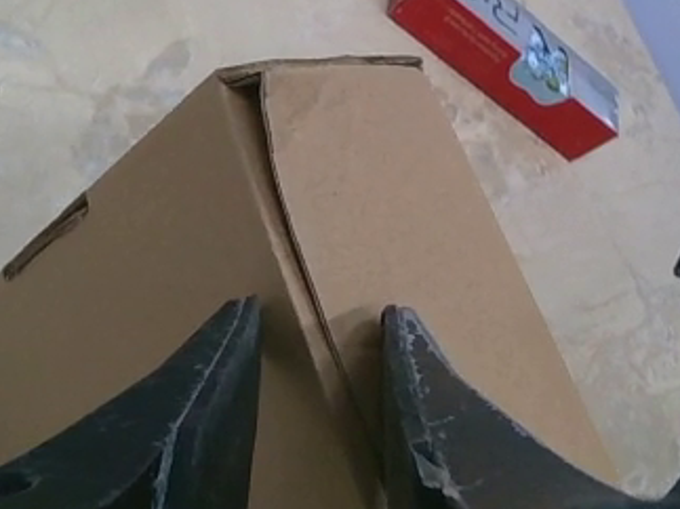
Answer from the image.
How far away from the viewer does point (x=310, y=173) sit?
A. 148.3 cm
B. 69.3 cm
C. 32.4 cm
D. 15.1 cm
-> D.
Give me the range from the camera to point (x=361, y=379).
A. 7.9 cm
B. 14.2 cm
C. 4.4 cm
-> B.
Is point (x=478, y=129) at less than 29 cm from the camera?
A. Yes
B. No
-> B.
